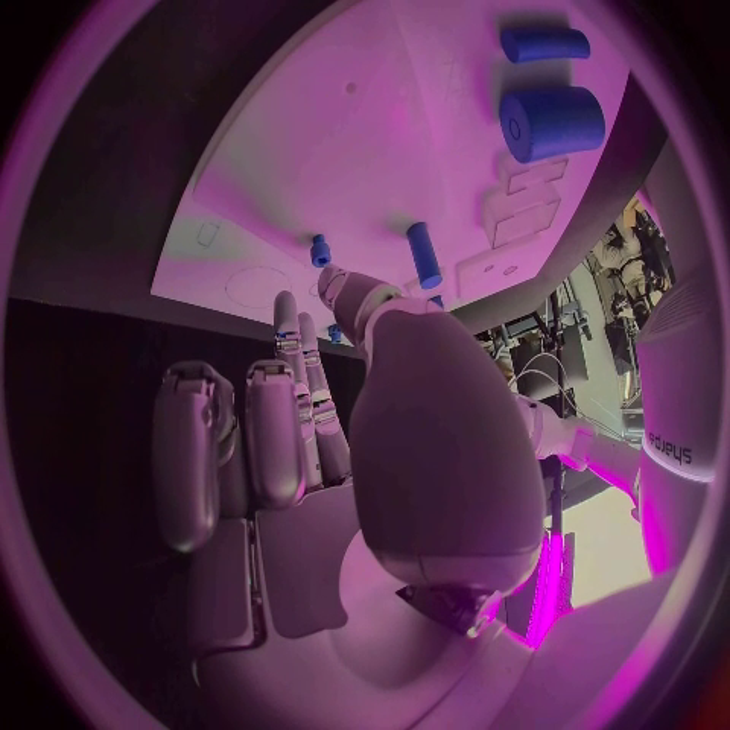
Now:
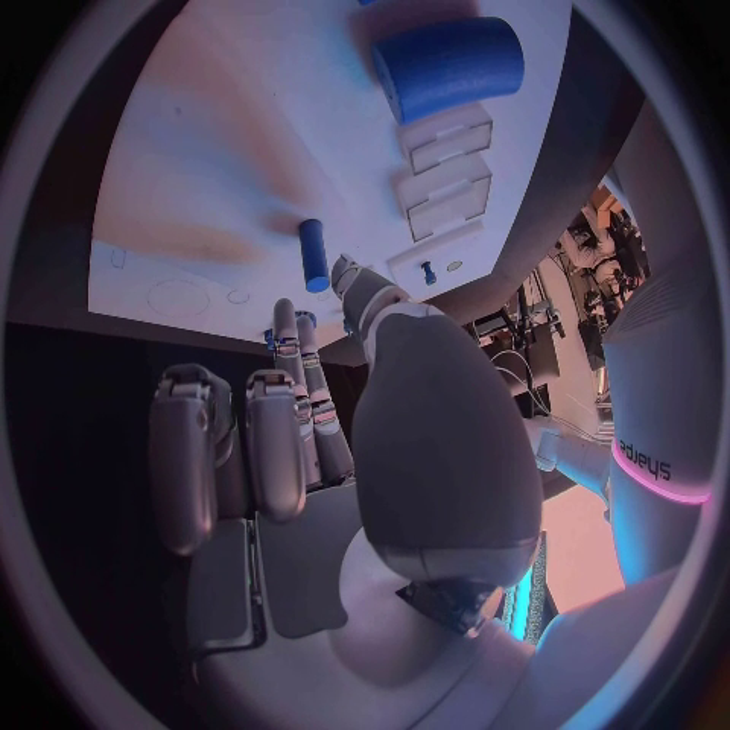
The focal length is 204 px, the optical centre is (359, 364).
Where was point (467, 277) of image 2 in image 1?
[516, 280]
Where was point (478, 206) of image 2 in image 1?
[545, 222]
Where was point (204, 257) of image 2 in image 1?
[303, 245]
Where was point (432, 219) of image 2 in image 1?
[511, 232]
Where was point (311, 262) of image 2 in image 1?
[423, 262]
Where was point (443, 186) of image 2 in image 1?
[525, 206]
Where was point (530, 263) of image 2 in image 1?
[567, 267]
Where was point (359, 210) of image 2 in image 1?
[453, 218]
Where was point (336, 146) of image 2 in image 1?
[454, 162]
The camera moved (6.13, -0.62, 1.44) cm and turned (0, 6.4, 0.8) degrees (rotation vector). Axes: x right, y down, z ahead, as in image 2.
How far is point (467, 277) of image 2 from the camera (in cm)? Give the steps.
Same point in image 1: (516, 280)
Lens distortion: too large to triangulate
Depth by eye ≈ 29.9 cm
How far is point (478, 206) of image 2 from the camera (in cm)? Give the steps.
Same point in image 1: (545, 222)
Lens distortion: too large to triangulate
Depth by eye ≈ 12.8 cm
